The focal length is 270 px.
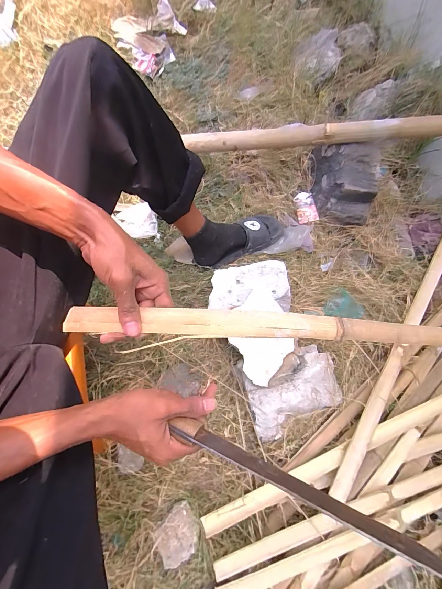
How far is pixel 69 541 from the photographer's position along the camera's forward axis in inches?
9.87

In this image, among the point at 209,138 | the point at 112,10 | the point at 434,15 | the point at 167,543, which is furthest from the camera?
the point at 112,10

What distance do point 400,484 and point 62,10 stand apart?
1.91m

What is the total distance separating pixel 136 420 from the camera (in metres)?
0.27

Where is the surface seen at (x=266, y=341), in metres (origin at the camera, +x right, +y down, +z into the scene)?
(0.090, 0.092, 0.535)

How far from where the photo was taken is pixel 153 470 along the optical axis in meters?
0.54

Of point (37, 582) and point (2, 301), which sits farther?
point (2, 301)

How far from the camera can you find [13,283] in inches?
13.15

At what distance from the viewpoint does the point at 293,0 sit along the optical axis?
1.17 metres

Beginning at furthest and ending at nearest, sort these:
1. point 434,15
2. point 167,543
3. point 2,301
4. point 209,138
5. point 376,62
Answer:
point 376,62 → point 434,15 → point 209,138 → point 167,543 → point 2,301

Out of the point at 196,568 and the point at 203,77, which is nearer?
the point at 196,568

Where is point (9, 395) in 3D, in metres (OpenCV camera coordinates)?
(-0.250, 0.120, 0.322)

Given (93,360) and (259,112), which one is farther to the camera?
(259,112)

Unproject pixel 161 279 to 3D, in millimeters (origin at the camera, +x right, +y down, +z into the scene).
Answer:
(-65, -16, 298)

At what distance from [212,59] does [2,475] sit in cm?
134.4

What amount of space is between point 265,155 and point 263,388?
0.66m

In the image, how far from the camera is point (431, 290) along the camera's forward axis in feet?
2.23

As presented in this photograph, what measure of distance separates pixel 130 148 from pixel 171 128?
0.12 meters

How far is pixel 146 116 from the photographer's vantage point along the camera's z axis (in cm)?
40.5

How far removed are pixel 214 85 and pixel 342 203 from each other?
67.9 centimetres

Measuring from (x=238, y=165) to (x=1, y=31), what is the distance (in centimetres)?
123.2

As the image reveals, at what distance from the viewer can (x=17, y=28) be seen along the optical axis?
3.611 feet

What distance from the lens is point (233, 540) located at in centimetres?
50.0
